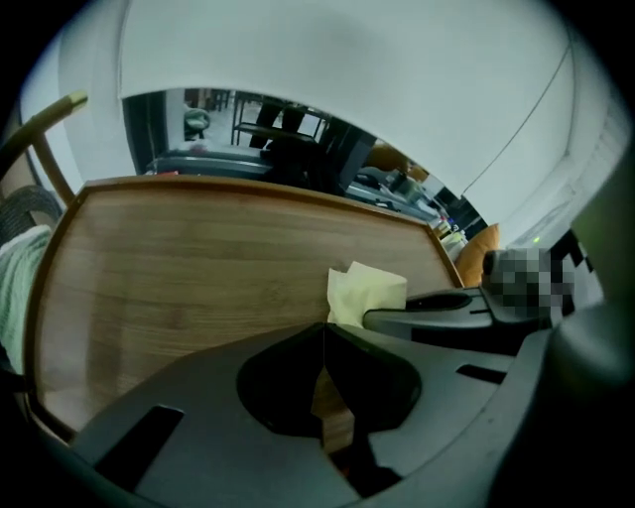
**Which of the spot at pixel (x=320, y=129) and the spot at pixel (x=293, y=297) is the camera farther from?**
the spot at pixel (x=320, y=129)

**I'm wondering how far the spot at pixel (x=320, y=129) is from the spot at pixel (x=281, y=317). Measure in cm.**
147.6cm

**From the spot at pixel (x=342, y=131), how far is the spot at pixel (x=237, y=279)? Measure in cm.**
77.2cm

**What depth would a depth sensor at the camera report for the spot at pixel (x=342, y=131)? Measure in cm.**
58.8cm

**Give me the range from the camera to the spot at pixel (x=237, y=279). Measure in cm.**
11.5cm

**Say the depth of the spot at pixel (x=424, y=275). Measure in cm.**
21.5cm

